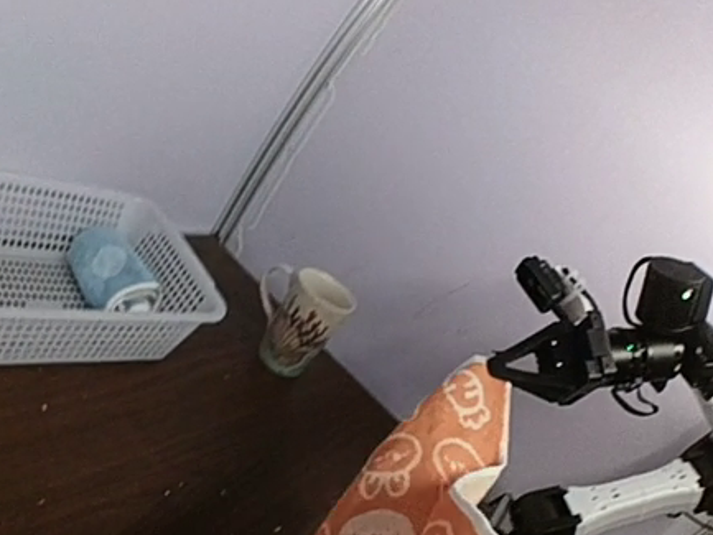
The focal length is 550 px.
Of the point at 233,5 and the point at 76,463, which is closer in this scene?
the point at 76,463

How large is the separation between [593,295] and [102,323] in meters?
0.67

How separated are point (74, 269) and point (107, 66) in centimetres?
26.7

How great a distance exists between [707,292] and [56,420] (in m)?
0.65

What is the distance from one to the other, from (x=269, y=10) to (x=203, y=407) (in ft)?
1.96

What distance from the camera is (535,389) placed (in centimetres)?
47.0

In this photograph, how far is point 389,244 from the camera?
94.4 cm

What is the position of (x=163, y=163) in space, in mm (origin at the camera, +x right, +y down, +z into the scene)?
(-312, -172, 858)

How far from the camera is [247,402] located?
689mm

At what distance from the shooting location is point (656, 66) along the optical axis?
28.58 inches

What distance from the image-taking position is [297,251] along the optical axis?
3.402 feet

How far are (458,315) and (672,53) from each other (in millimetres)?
546

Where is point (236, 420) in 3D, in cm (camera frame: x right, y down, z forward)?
(-14.8, 18.3, 64.6)

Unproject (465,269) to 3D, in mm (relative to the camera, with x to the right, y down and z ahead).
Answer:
(174, 2, 880)

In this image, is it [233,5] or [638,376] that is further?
[233,5]

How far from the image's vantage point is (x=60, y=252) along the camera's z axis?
26.81 inches

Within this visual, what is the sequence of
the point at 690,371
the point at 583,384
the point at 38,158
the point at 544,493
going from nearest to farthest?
the point at 583,384, the point at 690,371, the point at 544,493, the point at 38,158

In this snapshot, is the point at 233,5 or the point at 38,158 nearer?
the point at 38,158

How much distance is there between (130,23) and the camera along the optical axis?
2.105ft

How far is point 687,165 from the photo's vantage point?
2.332ft

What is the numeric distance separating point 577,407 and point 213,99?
2.476 ft

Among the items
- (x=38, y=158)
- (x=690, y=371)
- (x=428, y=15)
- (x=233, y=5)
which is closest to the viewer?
(x=690, y=371)

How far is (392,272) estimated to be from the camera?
0.94m
